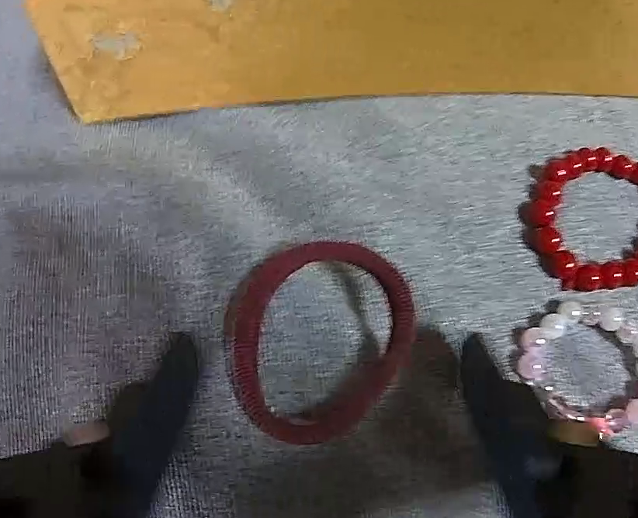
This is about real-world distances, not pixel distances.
Distance of the point at (22,428) relative to the point at (51,280)? Answer in a sentence.
=> The 3D distance between the point at (51,280) and the point at (22,428) comes to 4.7 centimetres.
Give me the depth of the point at (500,340). Answer in a sentence.
=> The camera is separated from the point at (500,340) by 13.2 centimetres.
Which is nearest the camera out of the point at (51,280) and the point at (501,143)? Answer in a sentence.
=> Comparing how far the point at (51,280) and the point at (501,143) are from the camera, the nearer is the point at (51,280).
The point at (507,156): less than 40 centimetres from camera? (yes/no)
=> Yes.
